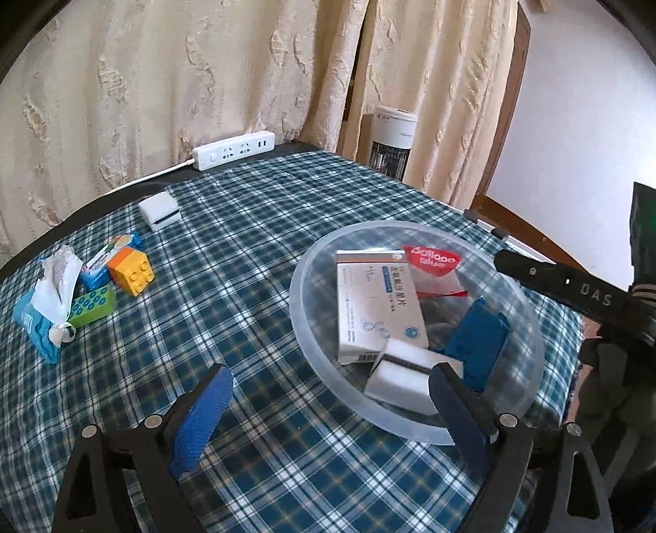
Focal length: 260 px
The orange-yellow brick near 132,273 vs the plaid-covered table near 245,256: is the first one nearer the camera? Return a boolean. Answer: true
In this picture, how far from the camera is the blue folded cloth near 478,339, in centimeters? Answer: 18.0 cm
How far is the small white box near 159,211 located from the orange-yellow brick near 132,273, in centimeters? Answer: 11.8 cm
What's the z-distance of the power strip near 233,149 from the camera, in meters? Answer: 0.479 m
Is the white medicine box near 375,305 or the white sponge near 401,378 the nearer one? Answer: the white sponge
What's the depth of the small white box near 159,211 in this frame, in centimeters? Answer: 28.2 cm
